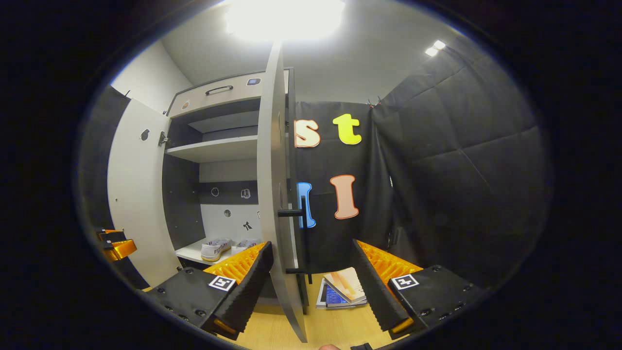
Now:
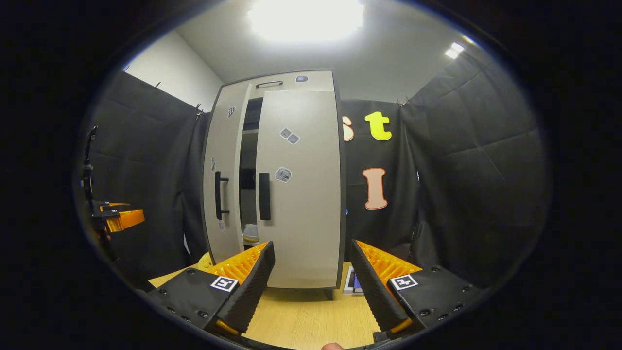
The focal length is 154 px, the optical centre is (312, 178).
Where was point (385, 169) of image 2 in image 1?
[355, 176]
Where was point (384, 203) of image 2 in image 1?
[355, 212]
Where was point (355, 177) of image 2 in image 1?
[321, 186]
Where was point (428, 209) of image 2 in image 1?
[404, 216]
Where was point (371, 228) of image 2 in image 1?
[342, 238]
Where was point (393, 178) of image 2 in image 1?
[364, 185]
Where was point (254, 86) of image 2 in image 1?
[204, 93]
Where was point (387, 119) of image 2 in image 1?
[356, 122]
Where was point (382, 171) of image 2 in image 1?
[351, 178]
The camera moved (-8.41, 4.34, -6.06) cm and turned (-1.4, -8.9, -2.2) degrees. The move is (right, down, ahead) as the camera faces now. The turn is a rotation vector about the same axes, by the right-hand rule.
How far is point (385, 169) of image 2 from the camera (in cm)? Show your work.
Match in image 1: (355, 176)
Lens distortion: too large to triangulate
Depth ≈ 101.8 cm
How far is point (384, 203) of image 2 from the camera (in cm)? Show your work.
Match in image 1: (355, 212)
Lens distortion: too large to triangulate
Depth ≈ 98.8 cm
